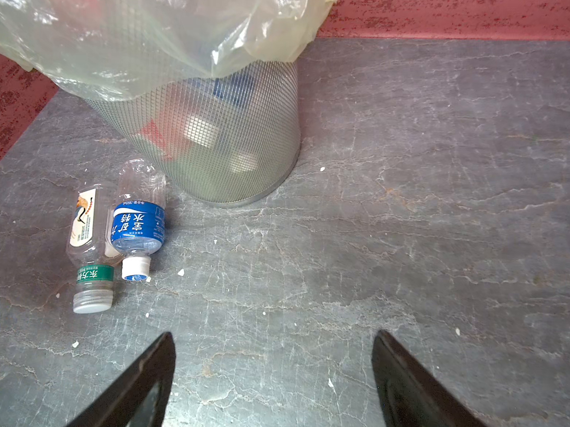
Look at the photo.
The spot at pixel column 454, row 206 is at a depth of 318 mm.
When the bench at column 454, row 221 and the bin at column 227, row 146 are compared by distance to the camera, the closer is the bin.
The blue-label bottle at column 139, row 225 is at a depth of 301 mm.
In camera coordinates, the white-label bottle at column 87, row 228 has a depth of 307 mm.
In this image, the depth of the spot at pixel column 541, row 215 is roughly 300 mm.
